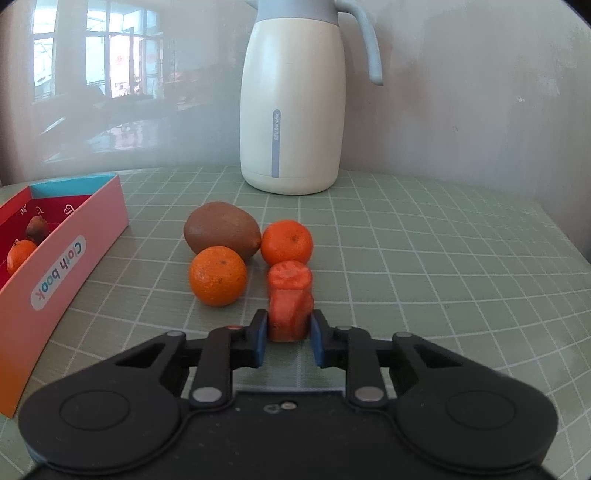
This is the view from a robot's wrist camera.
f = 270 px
(1) Which is closest to the camera between the point at (102, 325) and the point at (461, 176)?
Solution: the point at (102, 325)
(2) How far into the scene is the green gridded mat at (425, 259), counting from the camera, in centimetres?
Solution: about 23.1 centimeters
(3) What's the camera depth reading for the brown kiwi at (222, 230), in centimetres?
Solution: about 18.8 centimeters
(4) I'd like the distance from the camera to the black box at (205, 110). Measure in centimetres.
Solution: not in the image
